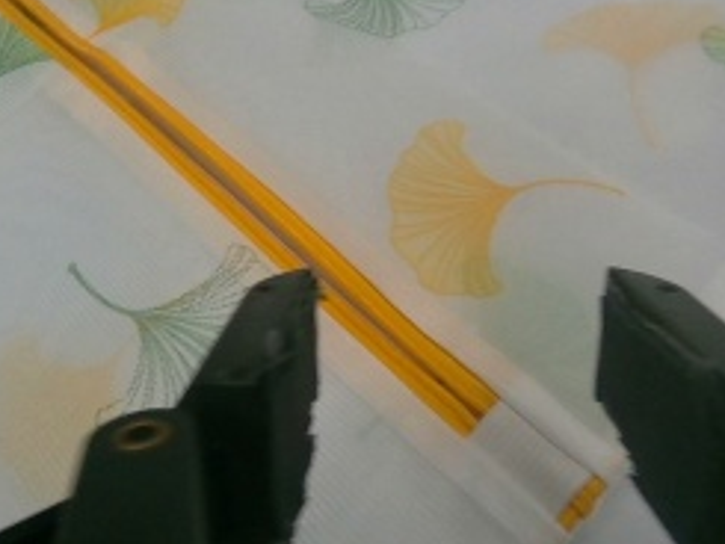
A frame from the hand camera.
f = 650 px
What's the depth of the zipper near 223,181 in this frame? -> 18.5 centimetres, roughly.
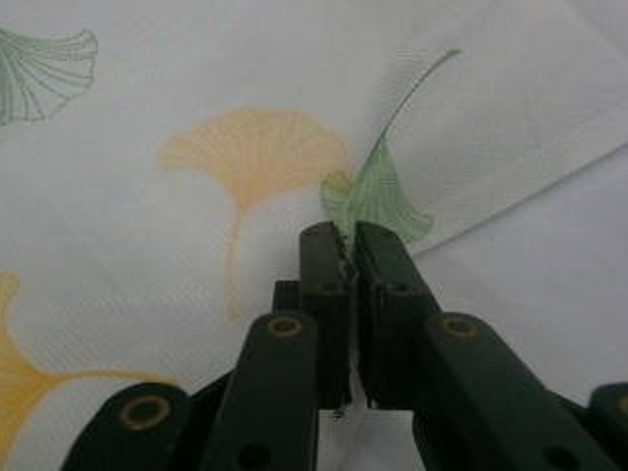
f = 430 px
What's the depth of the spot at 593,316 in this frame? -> 12.8 centimetres, roughly.
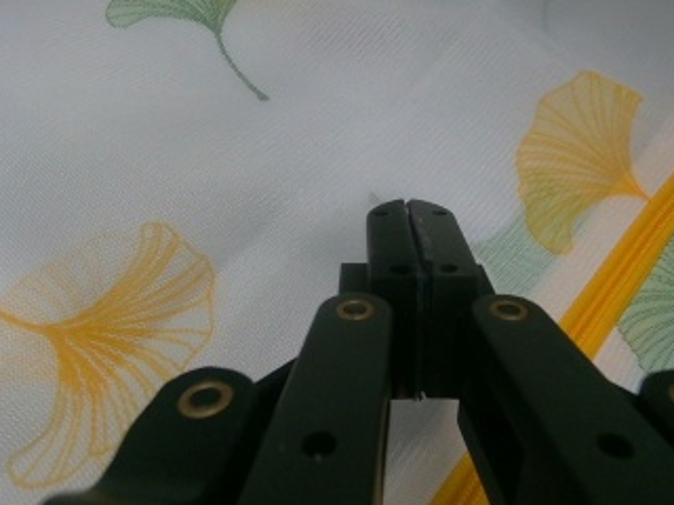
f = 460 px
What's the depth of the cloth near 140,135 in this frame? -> 12.2 centimetres, roughly.
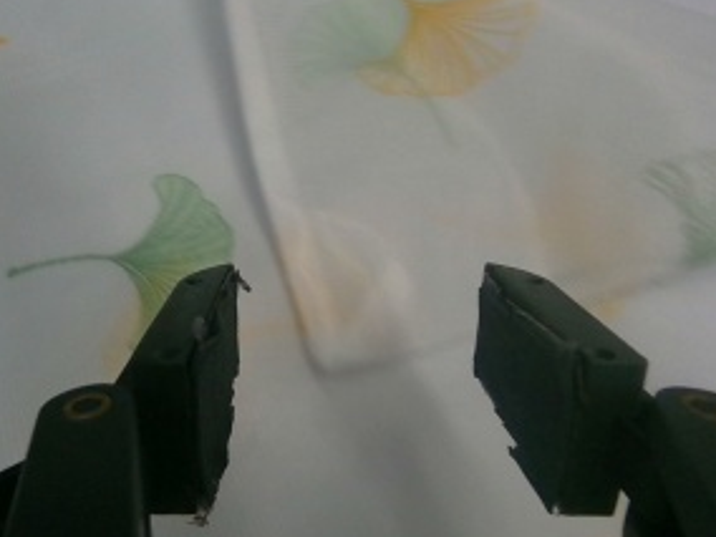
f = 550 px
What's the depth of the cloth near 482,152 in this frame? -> 17.2 centimetres, roughly.
